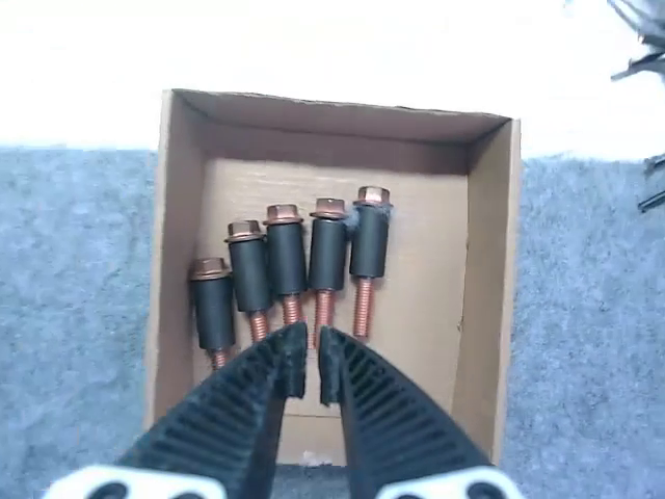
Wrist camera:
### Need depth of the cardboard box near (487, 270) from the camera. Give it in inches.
8.6 inches

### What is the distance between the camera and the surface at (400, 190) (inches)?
9.7 inches

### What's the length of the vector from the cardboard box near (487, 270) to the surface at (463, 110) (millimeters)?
73 millimeters

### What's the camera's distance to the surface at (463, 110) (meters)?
0.198 meters

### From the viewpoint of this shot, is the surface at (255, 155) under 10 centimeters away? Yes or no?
No

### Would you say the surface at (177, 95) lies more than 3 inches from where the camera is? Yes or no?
Yes

